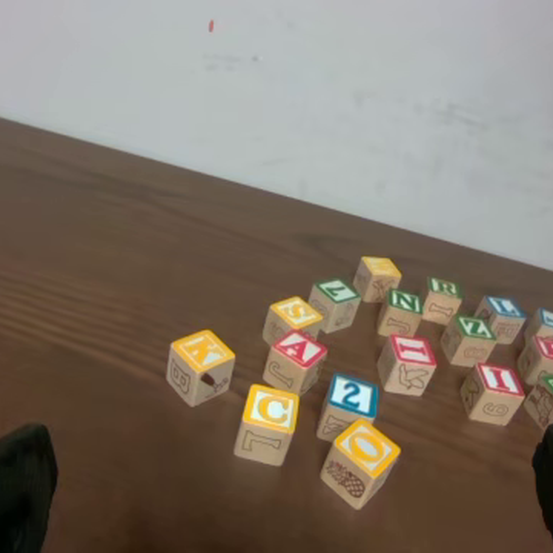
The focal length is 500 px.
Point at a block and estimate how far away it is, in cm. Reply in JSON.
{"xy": [364, 453], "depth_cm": 27.1}
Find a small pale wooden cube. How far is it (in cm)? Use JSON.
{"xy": [493, 394], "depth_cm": 34.3}
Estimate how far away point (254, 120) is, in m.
0.59
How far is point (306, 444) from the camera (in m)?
0.30
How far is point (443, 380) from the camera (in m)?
0.39
